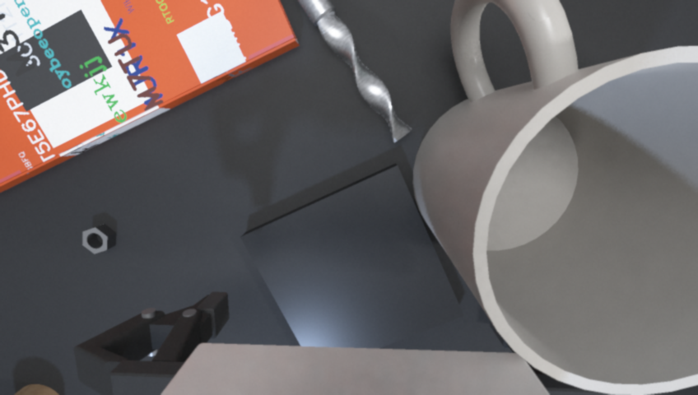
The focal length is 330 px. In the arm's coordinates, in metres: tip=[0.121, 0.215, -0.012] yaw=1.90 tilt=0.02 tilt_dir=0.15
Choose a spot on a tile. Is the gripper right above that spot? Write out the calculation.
Tile: pixel (355, 267)
Where the gripper would land: (358, 276)
Offset right in the picture ~ -0.002 m
Offset up in the picture ~ 0.005 m
Picture right, in the arm's axes = (cos(yaw), sin(yaw)) = (cos(1.90), sin(1.90)) = (-0.323, 0.946)
Picture up, in the arm's axes = (-sin(yaw), cos(yaw)) = (-0.946, -0.323)
Move = offset right * picture right + offset up * picture up = -0.002 * (-0.323, 0.946) + 0.005 * (-0.946, -0.323) = (-0.004, -0.004) m
Target = tip + move = (0.121, 0.215) + (-0.004, -0.004) = (0.117, 0.211) m
Distance to move = sqrt((-0.004)**2 + (-0.004)**2) = 0.006 m
Lined up (within 0.02 m)? 0.006 < 0.02, so yes
